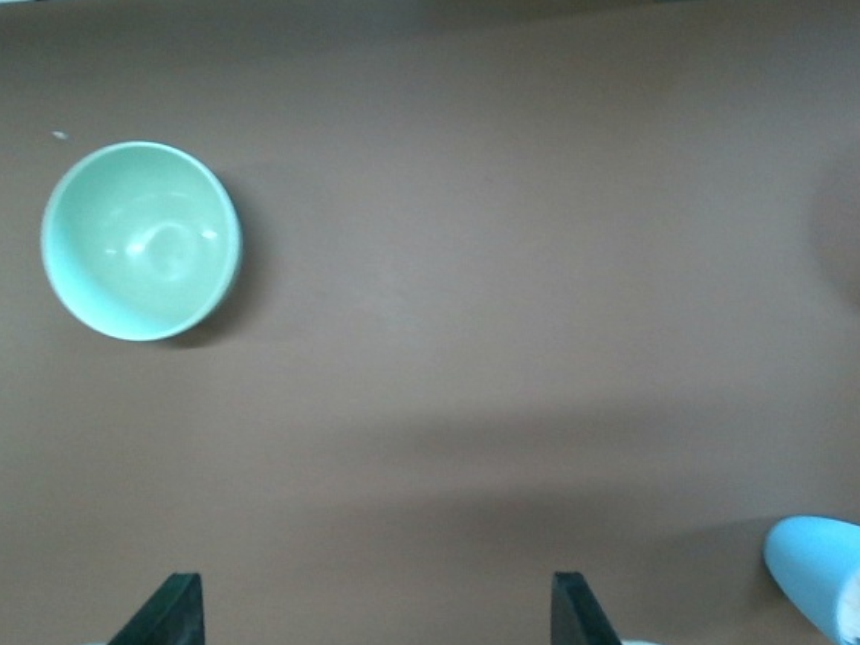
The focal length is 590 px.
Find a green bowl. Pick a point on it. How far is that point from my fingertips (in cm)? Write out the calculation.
Where the fingertips would meet: at (378, 585), depth ≈ 16.4 cm
Green bowl: at (141, 231), depth ≈ 44.0 cm
Ahead = object depth − fingertip depth = 44.0 − 16.4 = 27.6 cm
Right of the fingertips ≈ -19.4 cm
Down from the fingertips ≈ -15.9 cm
Total distance = √(ahead² + right² + down²) = √(27.6² + (-19.4)² + (-15.9)²) = 37.3 cm
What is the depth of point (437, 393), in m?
0.447
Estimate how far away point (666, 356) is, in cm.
43.6
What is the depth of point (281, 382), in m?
0.454
